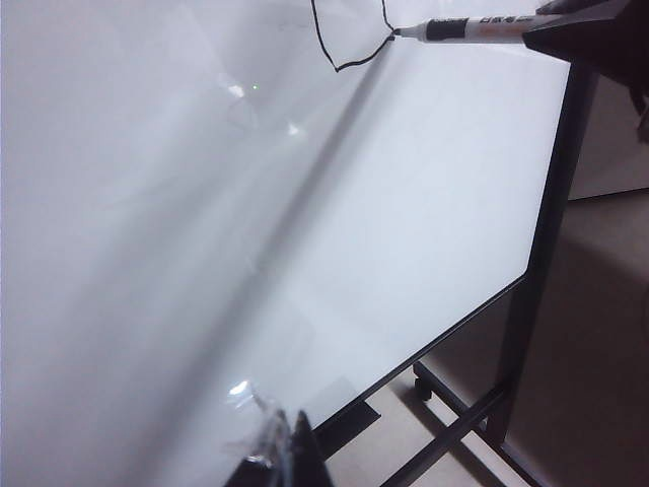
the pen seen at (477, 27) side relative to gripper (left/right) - Right
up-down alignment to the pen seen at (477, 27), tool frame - Up 5.9 cm
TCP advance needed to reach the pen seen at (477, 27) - 23.8 cm
